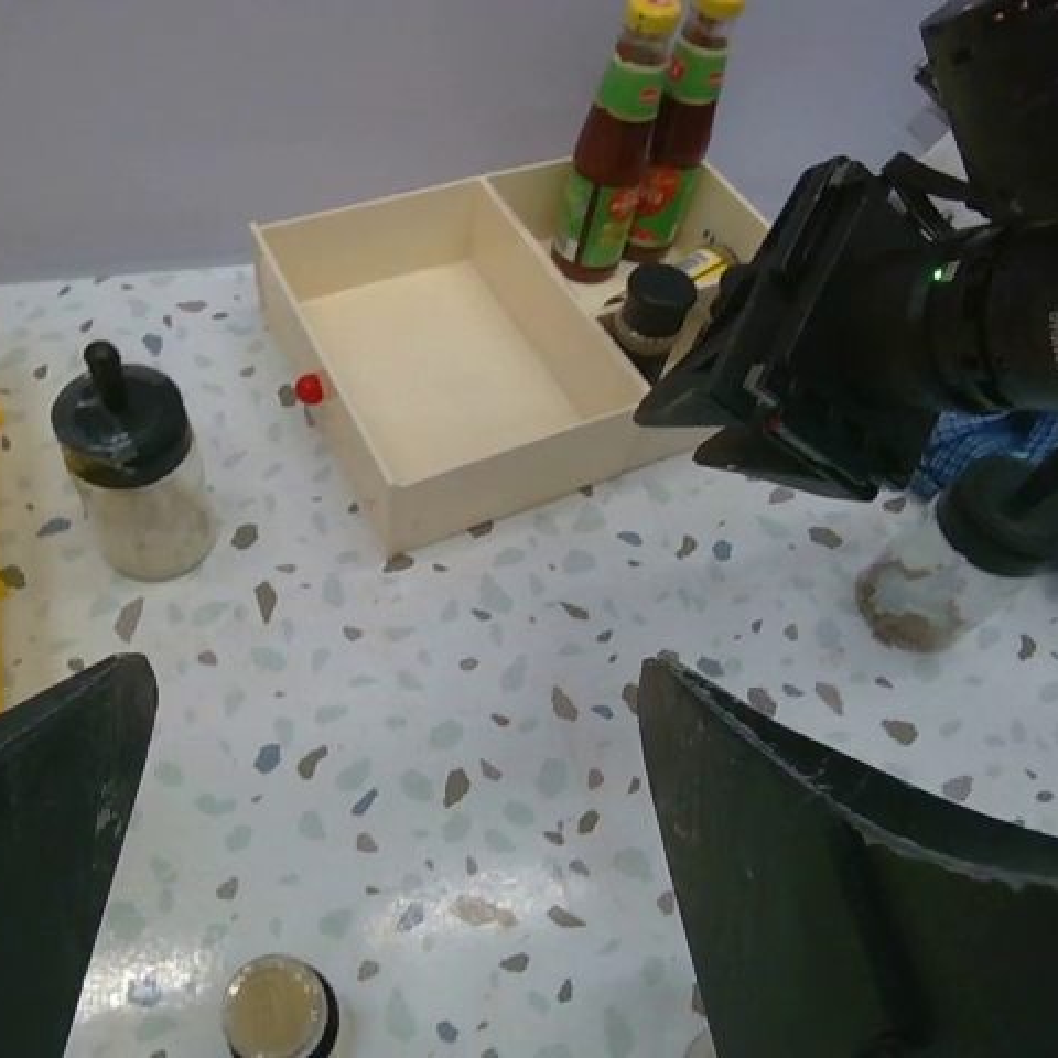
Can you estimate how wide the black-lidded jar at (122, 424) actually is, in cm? It's about 5.9 cm across.
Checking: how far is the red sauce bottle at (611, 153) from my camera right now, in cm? Around 56.3 cm.
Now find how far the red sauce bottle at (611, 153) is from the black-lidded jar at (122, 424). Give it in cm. Roughly 36.7 cm in a straight line.
